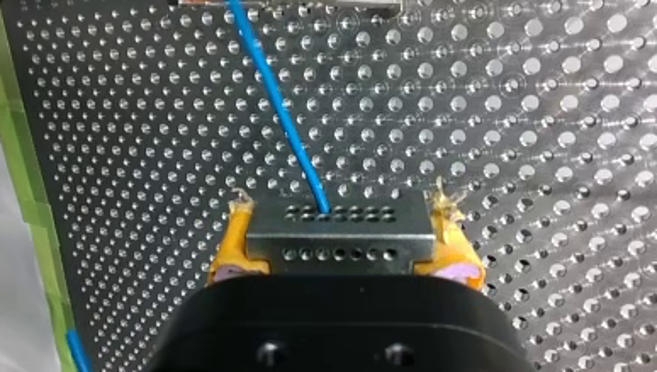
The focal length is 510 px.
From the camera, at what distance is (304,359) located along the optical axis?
0.07 m

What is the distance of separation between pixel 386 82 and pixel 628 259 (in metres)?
0.17

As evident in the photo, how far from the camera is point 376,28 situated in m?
0.31

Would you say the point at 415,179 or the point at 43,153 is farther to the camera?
the point at 43,153

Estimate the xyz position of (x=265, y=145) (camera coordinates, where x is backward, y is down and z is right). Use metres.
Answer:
(-0.376, -0.030, -0.046)

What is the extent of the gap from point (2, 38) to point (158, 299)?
0.921 ft

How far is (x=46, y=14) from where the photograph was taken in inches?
17.33

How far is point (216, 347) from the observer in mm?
74

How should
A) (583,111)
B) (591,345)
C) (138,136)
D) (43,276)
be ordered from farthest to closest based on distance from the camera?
(43,276) → (138,136) → (591,345) → (583,111)

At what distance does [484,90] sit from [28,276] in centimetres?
54.0

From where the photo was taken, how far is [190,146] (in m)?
0.41

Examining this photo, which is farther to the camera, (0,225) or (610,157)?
(0,225)

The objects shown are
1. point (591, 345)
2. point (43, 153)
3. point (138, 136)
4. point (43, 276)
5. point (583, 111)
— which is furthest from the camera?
point (43, 276)

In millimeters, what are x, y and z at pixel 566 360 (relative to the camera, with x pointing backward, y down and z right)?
(-321, 111, 151)

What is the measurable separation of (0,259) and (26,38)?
279 mm

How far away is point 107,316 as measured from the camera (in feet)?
1.74

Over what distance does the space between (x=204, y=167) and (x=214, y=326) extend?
0.34 m

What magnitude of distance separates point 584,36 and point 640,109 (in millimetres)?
48

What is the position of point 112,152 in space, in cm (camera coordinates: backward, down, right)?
(-45.3, -3.0, -18.9)

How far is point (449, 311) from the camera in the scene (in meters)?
0.08

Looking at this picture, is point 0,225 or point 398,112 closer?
point 398,112

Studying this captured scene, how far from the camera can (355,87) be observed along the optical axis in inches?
13.07

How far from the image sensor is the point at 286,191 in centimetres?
38.0
